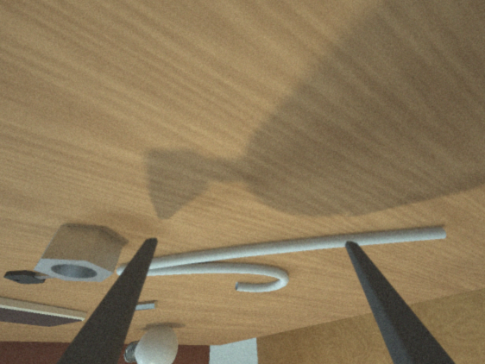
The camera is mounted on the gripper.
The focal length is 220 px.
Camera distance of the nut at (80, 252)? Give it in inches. I'd say 4.2 inches.
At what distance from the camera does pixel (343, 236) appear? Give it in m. The depth is 0.130 metres.
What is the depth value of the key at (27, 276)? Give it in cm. Close to 15.8 centimetres.
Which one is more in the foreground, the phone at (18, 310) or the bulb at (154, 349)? Closer: the phone
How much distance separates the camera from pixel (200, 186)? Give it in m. The camera is 0.093 metres from pixel (200, 186).
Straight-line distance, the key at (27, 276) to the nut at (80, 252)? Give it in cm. The distance is about 9.6 centimetres.
